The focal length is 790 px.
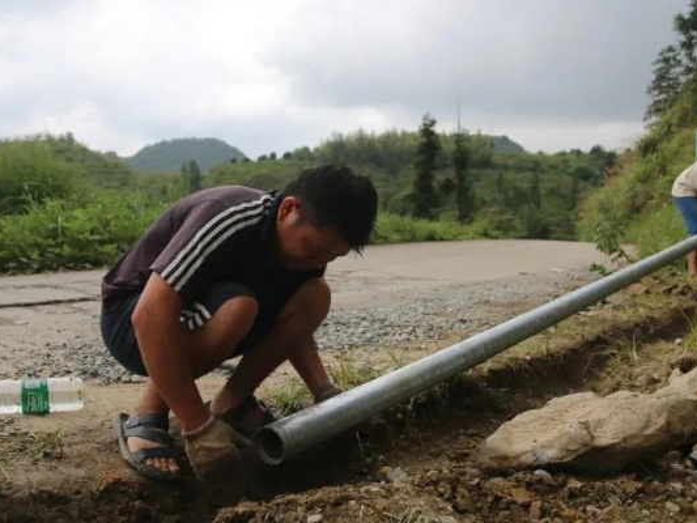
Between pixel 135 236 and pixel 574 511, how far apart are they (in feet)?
21.4

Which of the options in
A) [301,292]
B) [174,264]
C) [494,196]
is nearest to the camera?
[174,264]

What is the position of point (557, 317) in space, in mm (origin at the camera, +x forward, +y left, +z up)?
(3180, -854, -227)

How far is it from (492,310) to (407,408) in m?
1.97

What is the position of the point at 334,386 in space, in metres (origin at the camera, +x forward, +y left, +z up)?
(2.54, 0.05, -0.40)

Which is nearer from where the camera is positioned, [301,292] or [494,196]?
[301,292]

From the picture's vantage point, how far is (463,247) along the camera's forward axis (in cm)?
1159

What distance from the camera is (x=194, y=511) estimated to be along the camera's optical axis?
2.16 meters

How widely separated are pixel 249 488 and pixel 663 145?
46.3 ft

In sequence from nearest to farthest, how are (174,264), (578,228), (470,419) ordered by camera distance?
(174,264) → (470,419) → (578,228)

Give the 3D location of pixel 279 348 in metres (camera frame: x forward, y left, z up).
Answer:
(2.42, 0.21, -0.27)

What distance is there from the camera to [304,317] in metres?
2.42

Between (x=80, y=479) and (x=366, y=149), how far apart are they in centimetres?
3307

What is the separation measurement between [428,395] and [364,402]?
695 mm

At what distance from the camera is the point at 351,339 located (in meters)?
3.85

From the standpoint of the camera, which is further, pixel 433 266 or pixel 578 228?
pixel 578 228

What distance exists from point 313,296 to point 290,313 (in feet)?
0.28

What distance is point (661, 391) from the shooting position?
2.45m

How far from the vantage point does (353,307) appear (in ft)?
16.8

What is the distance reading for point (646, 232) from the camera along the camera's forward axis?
934 centimetres

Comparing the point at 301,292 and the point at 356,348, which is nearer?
the point at 301,292

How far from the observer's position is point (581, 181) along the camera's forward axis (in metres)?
36.0

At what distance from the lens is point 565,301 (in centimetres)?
325
